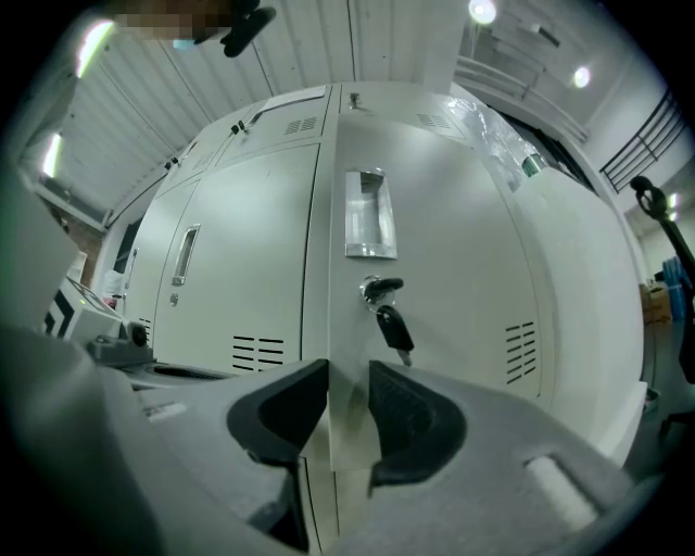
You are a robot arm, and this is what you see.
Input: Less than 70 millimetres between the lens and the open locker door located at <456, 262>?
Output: No.
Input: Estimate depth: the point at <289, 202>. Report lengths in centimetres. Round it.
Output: 21 centimetres.
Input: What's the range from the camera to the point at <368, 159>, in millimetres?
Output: 157 millimetres.
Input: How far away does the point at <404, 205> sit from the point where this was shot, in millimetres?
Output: 150 millimetres.
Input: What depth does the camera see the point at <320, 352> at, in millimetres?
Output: 152 millimetres.
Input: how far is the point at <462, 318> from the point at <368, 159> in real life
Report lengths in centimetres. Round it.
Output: 19 centimetres.
